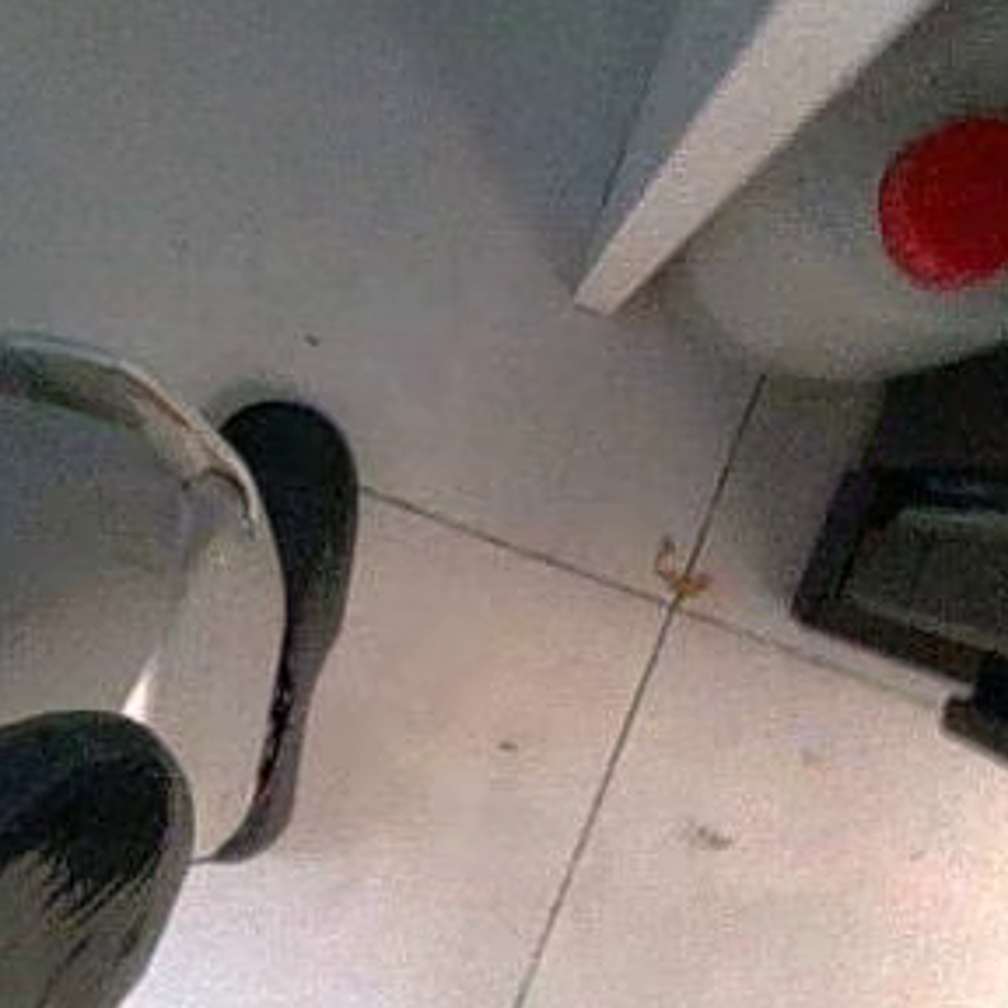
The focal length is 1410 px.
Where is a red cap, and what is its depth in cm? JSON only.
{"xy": [964, 197], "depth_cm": 40.2}
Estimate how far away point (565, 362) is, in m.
0.61
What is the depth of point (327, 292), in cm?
59.7
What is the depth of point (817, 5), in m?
0.23
